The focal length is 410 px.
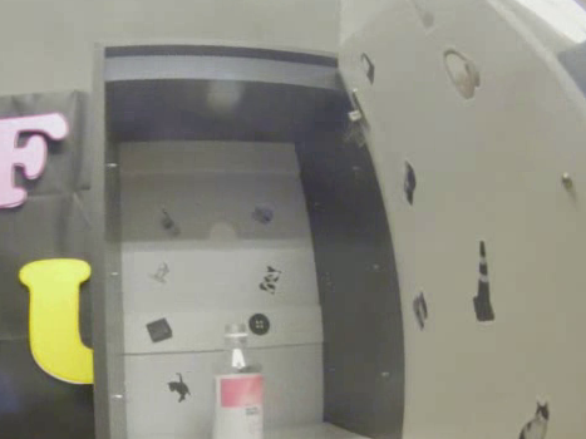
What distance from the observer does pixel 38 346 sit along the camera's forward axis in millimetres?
688

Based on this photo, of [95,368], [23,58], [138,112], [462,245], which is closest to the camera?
[95,368]

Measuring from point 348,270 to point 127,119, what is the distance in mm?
486

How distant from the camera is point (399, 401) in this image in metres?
0.476

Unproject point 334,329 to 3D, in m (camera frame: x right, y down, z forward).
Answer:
(0.083, 0.215, 0.699)

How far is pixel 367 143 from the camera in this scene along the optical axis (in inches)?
23.72

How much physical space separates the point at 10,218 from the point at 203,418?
0.724 meters

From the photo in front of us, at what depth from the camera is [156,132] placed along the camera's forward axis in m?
0.754

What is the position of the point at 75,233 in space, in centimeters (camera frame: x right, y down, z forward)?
(-51.8, 3.0, 86.2)

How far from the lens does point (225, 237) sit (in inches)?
30.29

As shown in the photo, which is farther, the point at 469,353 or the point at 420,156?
the point at 420,156

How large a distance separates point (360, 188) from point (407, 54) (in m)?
0.253

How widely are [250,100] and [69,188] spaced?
580 millimetres

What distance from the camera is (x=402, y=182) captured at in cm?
52.0

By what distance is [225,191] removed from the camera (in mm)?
816

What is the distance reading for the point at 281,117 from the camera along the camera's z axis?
0.755m

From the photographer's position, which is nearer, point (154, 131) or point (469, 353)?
point (469, 353)
